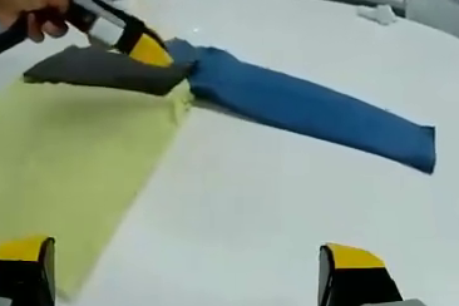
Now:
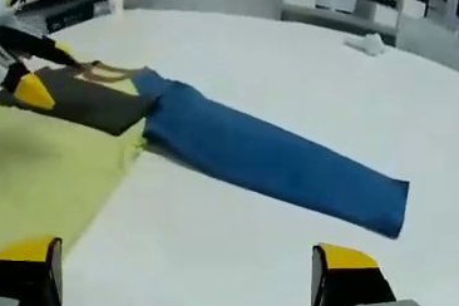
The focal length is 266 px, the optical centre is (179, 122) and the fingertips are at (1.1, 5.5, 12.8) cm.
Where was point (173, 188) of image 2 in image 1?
[228, 136]
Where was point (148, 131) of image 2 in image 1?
[195, 88]
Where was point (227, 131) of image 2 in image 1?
[267, 85]
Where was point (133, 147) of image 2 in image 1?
[182, 103]
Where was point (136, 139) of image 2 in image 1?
[183, 96]
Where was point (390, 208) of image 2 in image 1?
[421, 149]
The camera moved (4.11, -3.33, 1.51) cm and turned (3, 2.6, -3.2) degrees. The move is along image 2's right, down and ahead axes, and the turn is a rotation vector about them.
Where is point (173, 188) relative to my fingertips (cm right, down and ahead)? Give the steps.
Same point in image 1: (228, 136)
Lens distortion: small
Without the rotation = (228, 136) rotated by (-3, -2.6, 3.2) degrees = (215, 152)
Parallax in x = 215 − 173 = 42 px
Pixels from centre = 215 − 179 = 36 px
Depth = (focal length × move right − pixels from centre × move ahead) / parallax = (266 × 4.11 − 36 × 1.51) / 42 = (1093.26 − 54.36) / 42 = 1038.9 / 42 = 24.7 cm
Right of the camera ≈ -0.5 cm
Down from the camera ≈ 6.3 cm
From the fingertips = (right, down, depth) − fingertips = (-0.5, 6.3, 24.7) − (1.1, 5.5, 12.8) = (-1.6, 0.8, 11.9) cm
Is that point where the fingertips would close? no
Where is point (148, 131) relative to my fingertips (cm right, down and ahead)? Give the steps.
Same point in image 1: (195, 88)
Lens distortion: small
Without the rotation = (195, 88) rotated by (-3, -2.6, 3.2) degrees = (184, 103)
Parallax in x = 184 − 148 = 36 px
Pixels from centre = 184 − 179 = 5 px
Depth = (focal length × move right − pixels from centre × move ahead) / parallax = (266 × 4.11 − 5 × 1.51) / 36 = (1093.26 − 7.55) / 36 = 1085.71 / 36 = 30.2 cm
Right of the camera = (x − centre x) × depth / focal length = (148 − 179) × 30.2 / 266 = -3.5 cm
Down from the camera = (y − centre y) × depth / focal length = (131 − 122) × 30.2 / 266 = 1.0 cm
From the fingertips = (right, down, depth) − fingertips = (-3.5, 1.0, 30.2) − (1.1, 5.5, 12.8) = (-4.6, -4.5, 17.4) cm
Is that point where the fingertips would close? no
